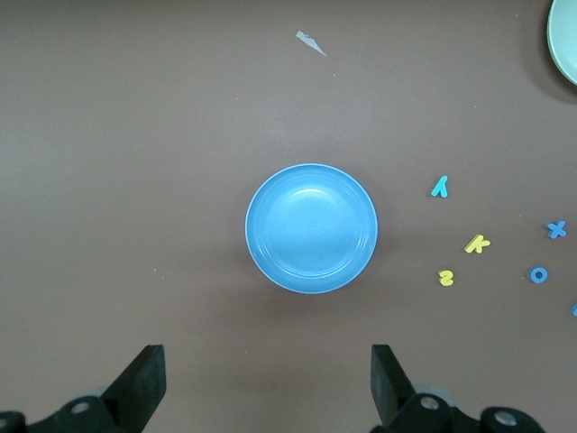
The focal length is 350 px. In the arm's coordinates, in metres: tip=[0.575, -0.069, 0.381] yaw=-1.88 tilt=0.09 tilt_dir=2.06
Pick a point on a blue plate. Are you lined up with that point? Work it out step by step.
Blue plate: at (311, 216)
Where the gripper would land: (300, 222)
Error right in the image ≈ 0.017 m
Error up in the image ≈ 0.009 m
Image right, in the arm's axes = (cos(yaw), sin(yaw)) = (cos(-1.88), sin(-1.88)) = (-0.304, -0.953)
Image up, in the arm's axes = (-sin(yaw), cos(yaw)) = (0.953, -0.304)
Move = error right · image right + error up · image up = 0.017 · (-0.304, -0.953) + 0.009 · (0.953, -0.304) = (0.003, -0.019) m
New position = tip + move = (0.575, -0.069) + (0.003, -0.019) = (0.578, -0.088) m
Distance to move = √(0.003² + (-0.019)²) = 0.019 m
Lined up (within 0.02 m)? 0.019 < 0.02, so yes
